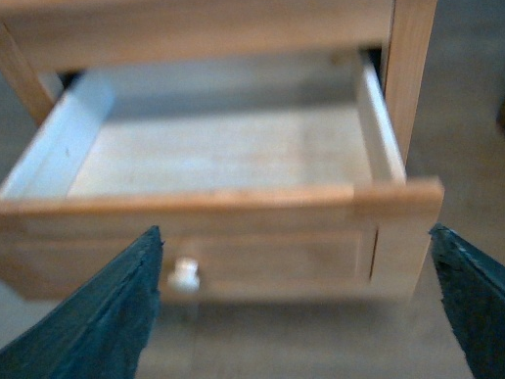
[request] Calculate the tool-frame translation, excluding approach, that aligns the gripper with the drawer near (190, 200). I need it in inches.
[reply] 2.1 left and 3.4 down
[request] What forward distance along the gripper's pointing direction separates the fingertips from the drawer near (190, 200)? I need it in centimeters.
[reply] 12.8
